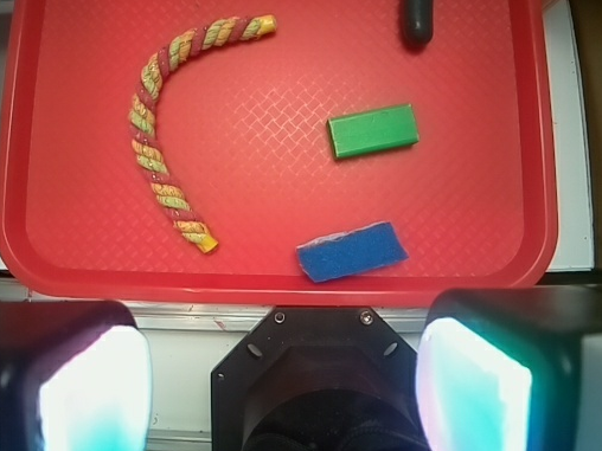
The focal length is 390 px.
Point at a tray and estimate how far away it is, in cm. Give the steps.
Position in the image: (275, 281)
Edge pixels: (4, 104), (546, 110)
Span in pixels = √((546 - 4)² + (110 - 104)²) = 542 px
Actual span ≈ 39.3 cm
Depth = focal length × actual span / span in pixels = 390 × 39.3 / 542 = 28.3 cm
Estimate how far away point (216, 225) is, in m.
0.278
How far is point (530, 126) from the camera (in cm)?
27.3
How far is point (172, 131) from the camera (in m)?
0.285
